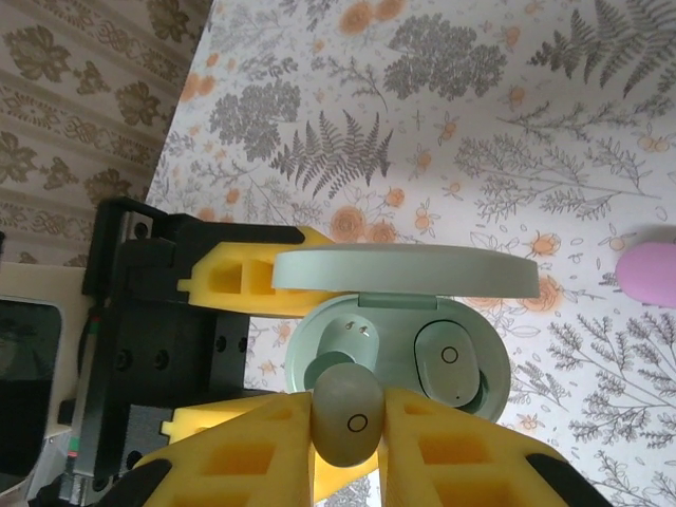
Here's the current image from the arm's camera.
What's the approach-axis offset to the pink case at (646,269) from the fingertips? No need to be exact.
16 cm

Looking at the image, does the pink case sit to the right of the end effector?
Yes

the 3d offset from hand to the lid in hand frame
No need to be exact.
Right: 2 cm, up: 4 cm, back: 0 cm

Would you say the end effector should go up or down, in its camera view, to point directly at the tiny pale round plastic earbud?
Up

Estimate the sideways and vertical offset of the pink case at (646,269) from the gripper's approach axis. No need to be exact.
Right: 20 cm, down: 5 cm

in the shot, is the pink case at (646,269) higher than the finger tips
Yes

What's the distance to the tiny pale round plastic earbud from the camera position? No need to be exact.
8 cm

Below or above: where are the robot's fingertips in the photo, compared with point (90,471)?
Above

